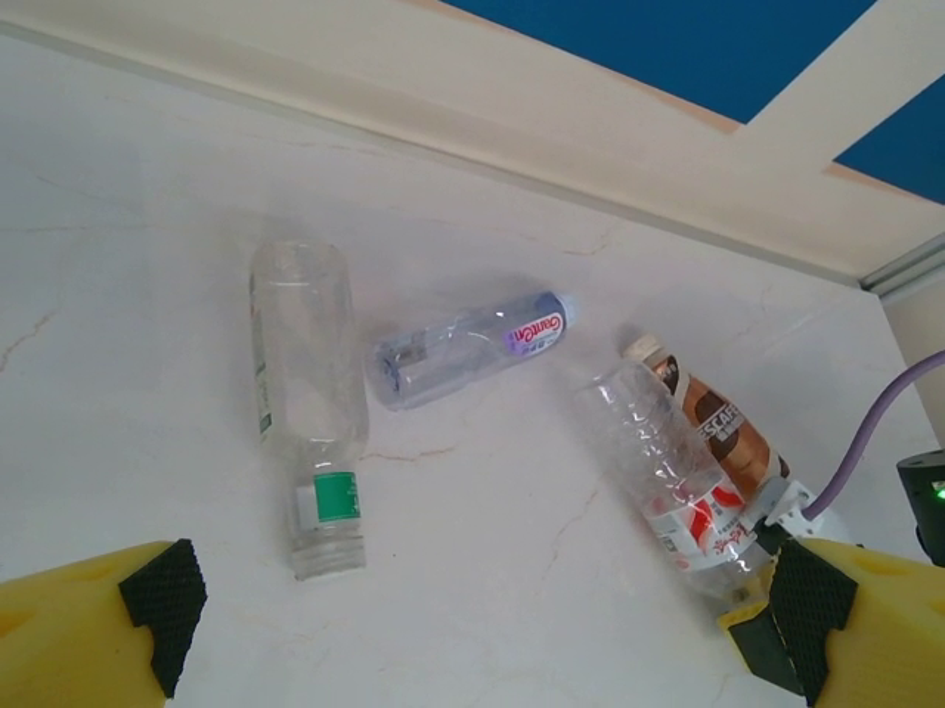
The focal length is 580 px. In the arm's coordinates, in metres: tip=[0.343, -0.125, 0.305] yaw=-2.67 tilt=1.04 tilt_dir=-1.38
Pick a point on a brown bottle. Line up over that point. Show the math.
Brown bottle: pixel (716, 421)
Where the gripper would land: (262, 656)
Gap right in the image ~ 0.321 m
Gap up in the image ~ 0.174 m
Image right, in the arm's axes = (cos(yaw), sin(yaw)) = (cos(-2.67), sin(-2.67)) = (-0.891, -0.454)
Image up, in the arm's axes = (-sin(yaw), cos(yaw)) = (0.454, -0.891)
Move = gap right * image right + gap up * image up = 0.321 * (-0.891, -0.454) + 0.174 * (0.454, -0.891) = (-0.207, -0.301) m
Goal = tip + move = (0.343, -0.125) + (-0.207, -0.301) = (0.136, -0.426) m
Distance to move = sqrt((-0.207)**2 + (-0.301)**2) = 0.365 m
Already lined up (within 0.02 m)? 0.365 >= 0.02, so no
